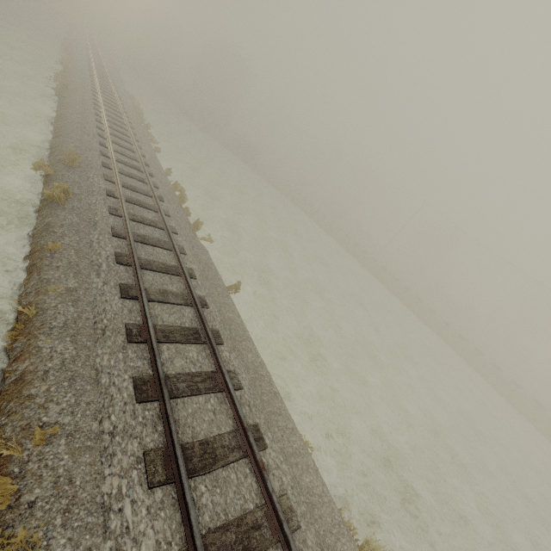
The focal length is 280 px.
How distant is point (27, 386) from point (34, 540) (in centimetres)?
232

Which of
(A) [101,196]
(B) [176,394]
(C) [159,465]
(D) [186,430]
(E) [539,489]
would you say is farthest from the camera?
(E) [539,489]

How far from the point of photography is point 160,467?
14.6 ft

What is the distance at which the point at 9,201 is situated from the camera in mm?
9094

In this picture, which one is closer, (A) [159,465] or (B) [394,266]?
(A) [159,465]

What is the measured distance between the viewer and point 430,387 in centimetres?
1714

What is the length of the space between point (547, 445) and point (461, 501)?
18.4 m

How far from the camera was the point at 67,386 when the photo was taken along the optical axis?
480 cm

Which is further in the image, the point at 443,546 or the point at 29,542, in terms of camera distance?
the point at 443,546

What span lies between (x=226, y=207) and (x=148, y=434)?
788 inches

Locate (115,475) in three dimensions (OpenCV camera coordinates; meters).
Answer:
(-2.41, 3.02, 4.16)

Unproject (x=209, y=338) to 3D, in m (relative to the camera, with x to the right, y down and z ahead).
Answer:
(-1.74, 1.67, 7.27)

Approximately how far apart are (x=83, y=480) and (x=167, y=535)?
4.71ft

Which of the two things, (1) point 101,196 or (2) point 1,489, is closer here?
(2) point 1,489

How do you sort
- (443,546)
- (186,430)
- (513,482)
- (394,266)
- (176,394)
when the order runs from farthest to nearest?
(394,266)
(513,482)
(443,546)
(176,394)
(186,430)

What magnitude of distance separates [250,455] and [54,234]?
7.62 metres

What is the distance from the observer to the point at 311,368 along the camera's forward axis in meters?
11.6

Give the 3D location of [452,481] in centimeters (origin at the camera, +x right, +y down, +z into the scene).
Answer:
(689, 803, 1073)

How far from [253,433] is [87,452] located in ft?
9.99

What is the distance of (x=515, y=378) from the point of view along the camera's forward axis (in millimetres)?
33938

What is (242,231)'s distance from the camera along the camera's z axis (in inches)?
807

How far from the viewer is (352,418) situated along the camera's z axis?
10430 mm

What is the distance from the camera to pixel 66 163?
10.6 m
